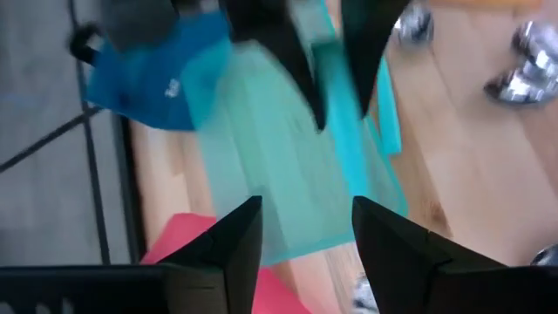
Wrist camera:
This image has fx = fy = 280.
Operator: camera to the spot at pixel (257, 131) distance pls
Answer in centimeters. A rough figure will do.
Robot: Somewhere near 37 centimeters.
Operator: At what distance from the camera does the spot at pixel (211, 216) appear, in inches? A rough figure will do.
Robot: Roughly 15 inches from the viewpoint.
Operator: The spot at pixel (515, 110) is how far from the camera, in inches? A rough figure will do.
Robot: Around 10 inches.
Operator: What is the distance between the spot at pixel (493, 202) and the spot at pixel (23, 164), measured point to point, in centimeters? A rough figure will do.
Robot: approx 286 centimeters
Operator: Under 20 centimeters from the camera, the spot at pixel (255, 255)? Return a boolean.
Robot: True
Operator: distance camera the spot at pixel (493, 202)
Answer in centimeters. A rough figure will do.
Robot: That's 26 centimeters.
